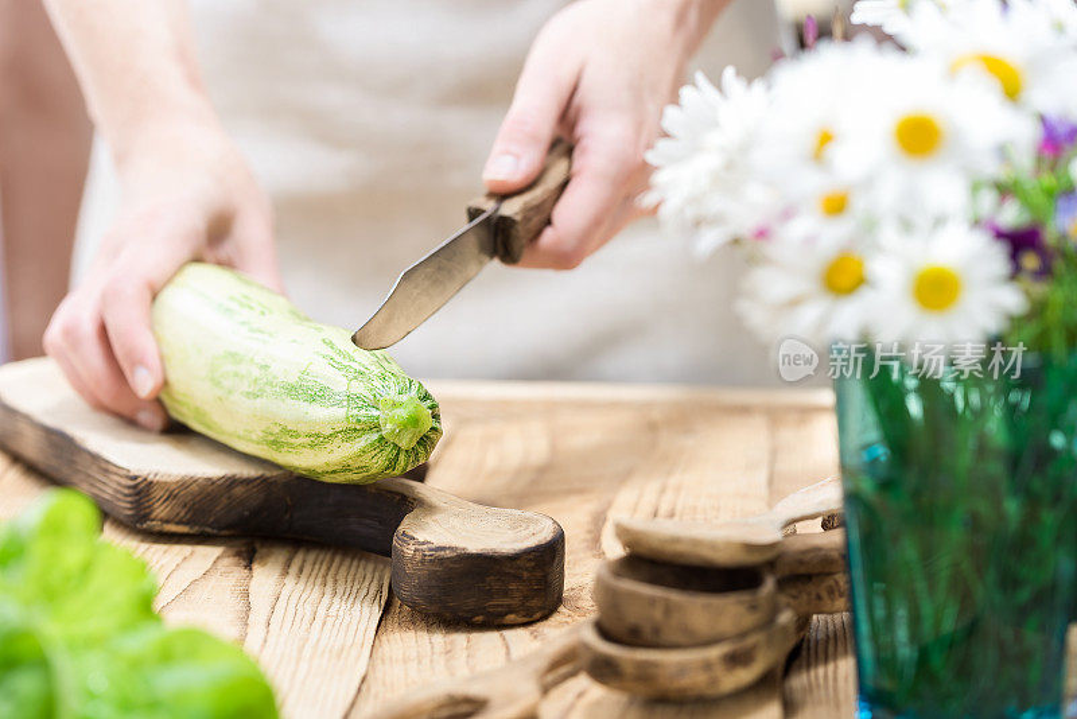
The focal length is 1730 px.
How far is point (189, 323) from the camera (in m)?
0.900
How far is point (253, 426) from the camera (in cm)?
83.9
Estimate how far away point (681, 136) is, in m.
0.595
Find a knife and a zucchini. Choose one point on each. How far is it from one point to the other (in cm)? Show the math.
Knife: at (467, 253), depth ≈ 84.8 cm
Zucchini: at (284, 381), depth ≈ 82.7 cm
Difference in the image plane ≈ 10.7 cm
Depth difference = 84.8 − 82.7 = 2.1 cm
Distance = √(difference in the image plane² + depth difference²) = √(10.7² + 2.1²) = 10.9 cm
